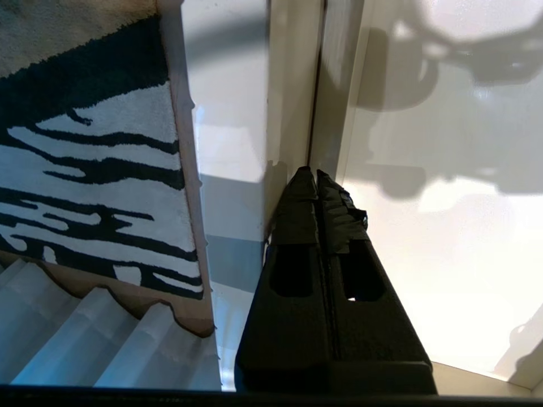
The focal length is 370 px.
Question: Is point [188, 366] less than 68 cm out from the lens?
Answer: no

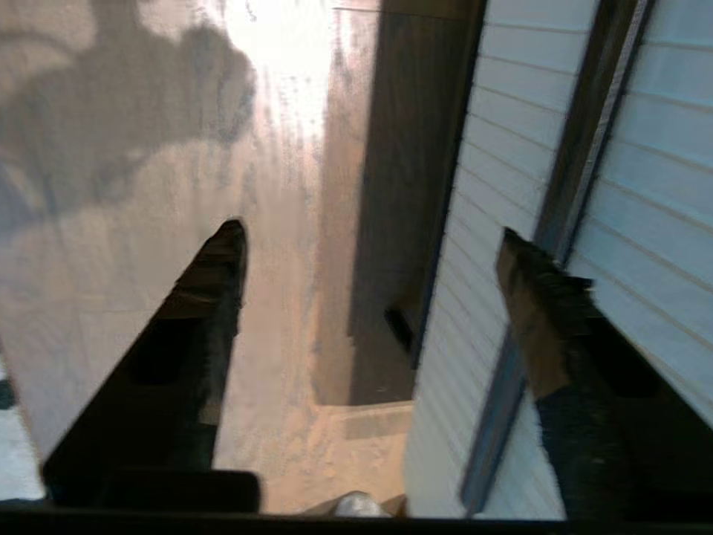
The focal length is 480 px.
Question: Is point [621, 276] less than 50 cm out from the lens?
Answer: yes

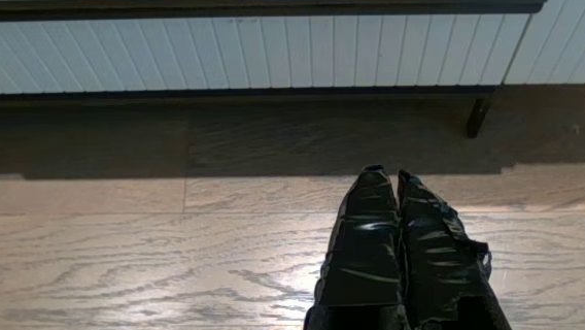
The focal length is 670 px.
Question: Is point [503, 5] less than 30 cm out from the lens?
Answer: no

